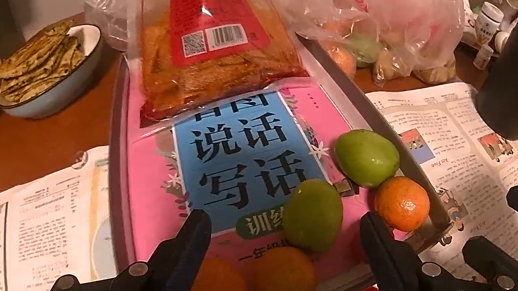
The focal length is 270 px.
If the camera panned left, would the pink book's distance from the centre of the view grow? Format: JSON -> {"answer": "no"}
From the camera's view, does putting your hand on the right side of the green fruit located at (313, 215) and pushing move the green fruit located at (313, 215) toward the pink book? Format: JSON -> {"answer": "yes"}
